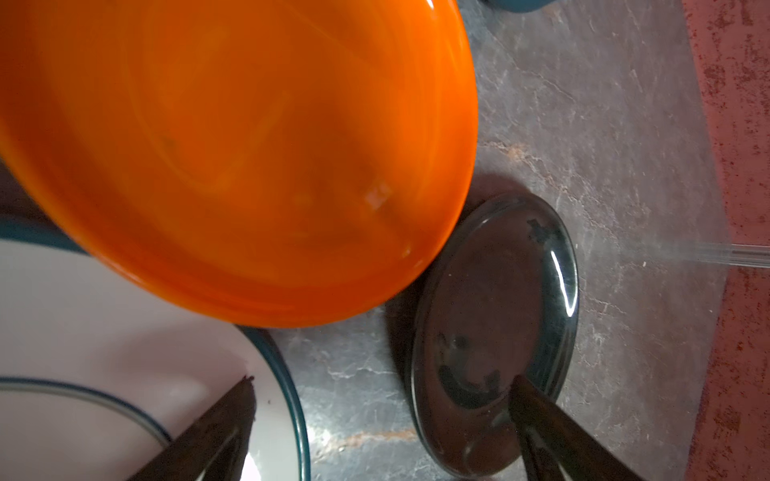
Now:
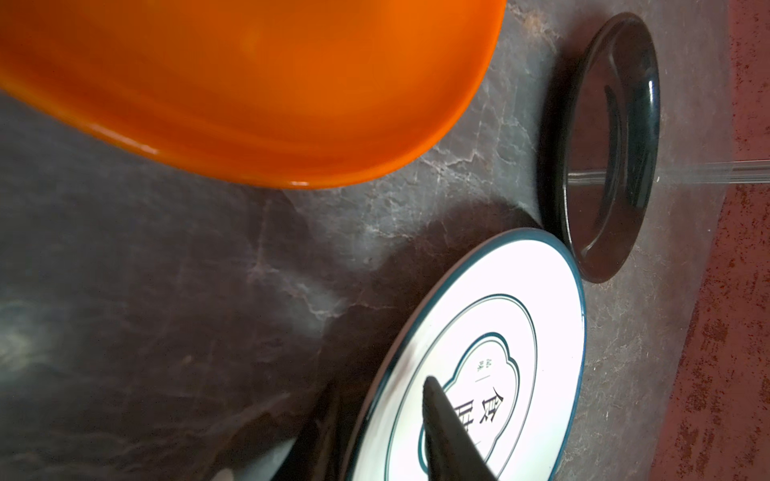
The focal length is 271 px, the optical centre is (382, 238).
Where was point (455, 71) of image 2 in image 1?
[448, 204]
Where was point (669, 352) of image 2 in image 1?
[675, 436]
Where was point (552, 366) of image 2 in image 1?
hidden
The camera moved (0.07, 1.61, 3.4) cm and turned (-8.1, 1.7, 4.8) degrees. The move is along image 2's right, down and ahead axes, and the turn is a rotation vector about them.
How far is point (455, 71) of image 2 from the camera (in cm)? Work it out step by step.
In image 1: (448, 204)
Lens distortion: small, but non-square pixels can throw off triangulation
Estimated depth ≈ 8.8 cm
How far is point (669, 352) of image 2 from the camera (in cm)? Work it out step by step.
In image 1: (675, 436)
Lens distortion: small, but non-square pixels can throw off triangulation
Estimated depth ≈ 45.7 cm
